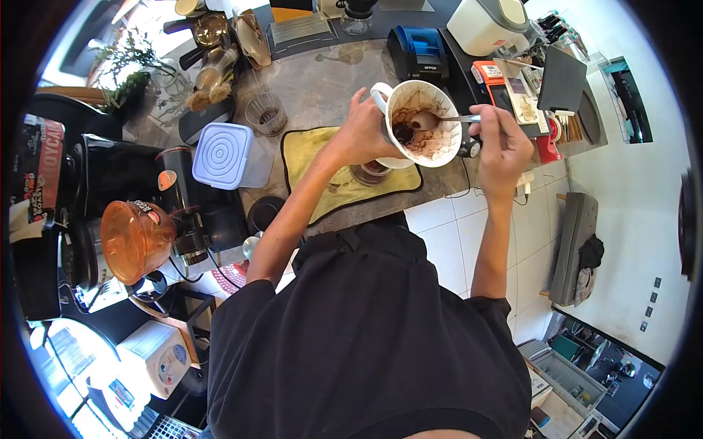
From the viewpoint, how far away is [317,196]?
32.3 cm

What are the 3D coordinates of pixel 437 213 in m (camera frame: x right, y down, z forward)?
(0.589, -0.070, 1.497)

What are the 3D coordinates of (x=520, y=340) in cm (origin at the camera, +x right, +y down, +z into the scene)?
(196.9, 139.0, 182.3)

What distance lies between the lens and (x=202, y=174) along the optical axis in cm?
30.7

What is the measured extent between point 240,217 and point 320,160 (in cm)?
30.9

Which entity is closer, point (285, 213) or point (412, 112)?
point (412, 112)

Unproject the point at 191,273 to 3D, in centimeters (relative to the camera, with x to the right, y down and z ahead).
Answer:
(-45.8, 14.2, 50.1)

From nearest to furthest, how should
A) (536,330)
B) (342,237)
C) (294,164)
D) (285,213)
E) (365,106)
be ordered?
(365,106) < (285,213) < (342,237) < (294,164) < (536,330)

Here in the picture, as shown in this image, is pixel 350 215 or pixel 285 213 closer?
pixel 285 213

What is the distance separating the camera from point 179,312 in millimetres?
1290

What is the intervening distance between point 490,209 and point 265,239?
1.081 ft

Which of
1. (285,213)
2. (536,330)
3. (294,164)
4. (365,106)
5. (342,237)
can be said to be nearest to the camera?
(365,106)

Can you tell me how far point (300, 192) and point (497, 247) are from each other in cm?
29.5

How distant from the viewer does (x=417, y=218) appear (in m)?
1.46

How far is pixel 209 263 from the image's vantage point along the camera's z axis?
0.50 metres

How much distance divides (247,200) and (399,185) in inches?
14.56

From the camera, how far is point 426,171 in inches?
21.26

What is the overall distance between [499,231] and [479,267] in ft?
0.33

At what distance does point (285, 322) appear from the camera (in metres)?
0.23

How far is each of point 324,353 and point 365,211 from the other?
1.249ft

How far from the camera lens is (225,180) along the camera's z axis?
31.3 cm

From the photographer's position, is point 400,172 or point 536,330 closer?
point 400,172

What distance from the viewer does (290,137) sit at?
0.49m
